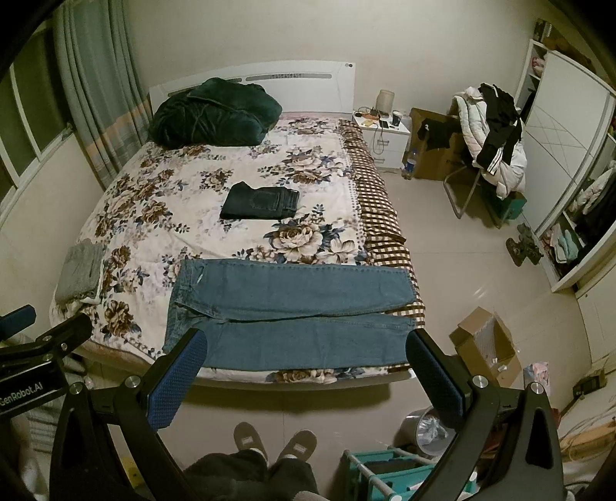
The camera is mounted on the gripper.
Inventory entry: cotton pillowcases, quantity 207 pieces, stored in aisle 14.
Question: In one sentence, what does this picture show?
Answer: It shows a bedroom seen from above a gripper, with clothes laid out on a bed and various belongings around the room.

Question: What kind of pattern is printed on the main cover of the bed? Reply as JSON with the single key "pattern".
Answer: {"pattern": "floral"}

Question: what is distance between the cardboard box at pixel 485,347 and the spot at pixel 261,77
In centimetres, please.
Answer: 251 centimeters

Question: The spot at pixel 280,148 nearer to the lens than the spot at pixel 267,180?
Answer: no

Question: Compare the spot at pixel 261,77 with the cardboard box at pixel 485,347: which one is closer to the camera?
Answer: the cardboard box at pixel 485,347

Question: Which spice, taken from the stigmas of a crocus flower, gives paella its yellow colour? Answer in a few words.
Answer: Saffron

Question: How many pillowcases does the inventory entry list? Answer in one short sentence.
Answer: The entry lists 207 pieces.

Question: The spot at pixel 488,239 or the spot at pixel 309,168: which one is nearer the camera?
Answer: the spot at pixel 309,168

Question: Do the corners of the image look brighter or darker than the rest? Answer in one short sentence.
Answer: The top corners of the image are dark.

